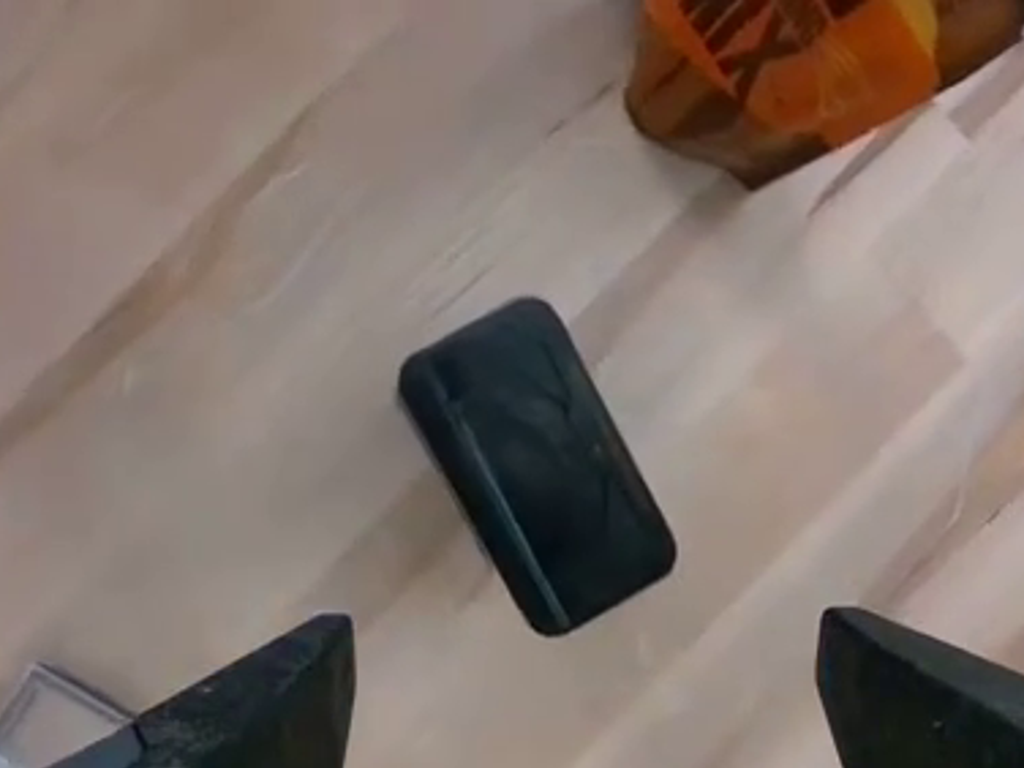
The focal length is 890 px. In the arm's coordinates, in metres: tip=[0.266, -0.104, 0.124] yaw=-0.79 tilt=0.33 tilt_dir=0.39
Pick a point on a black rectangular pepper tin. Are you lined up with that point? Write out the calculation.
Black rectangular pepper tin: pixel (540, 464)
Where the gripper would land: (512, 591)
Gap right in the picture: about 0.005 m
Gap up in the picture: about 0.023 m
Picture right, in the arm's axes = (cos(yaw), sin(yaw)) = (cos(-0.79), sin(-0.79)) = (0.704, -0.710)
Picture up, in the arm's axes = (-sin(yaw), cos(yaw)) = (0.710, 0.704)
Move = gap right * picture right + gap up * picture up = 0.005 * (0.704, -0.710) + 0.023 * (0.710, 0.704) = (0.020, 0.013) m
Target = tip + move = (0.266, -0.104) + (0.020, 0.013) = (0.286, -0.091) m
Distance to move = sqrt(0.020^2 + 0.013^2) = 0.024 m
Lined up (within 0.02 m)? 0.024 >= 0.02, so no
